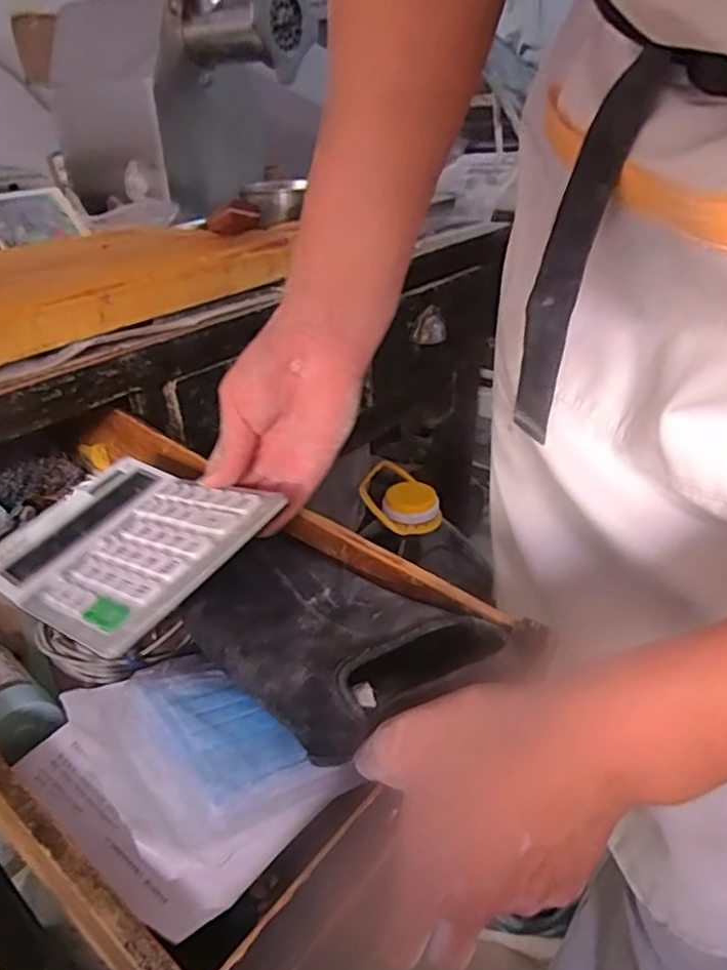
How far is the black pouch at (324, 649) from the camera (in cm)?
37.7
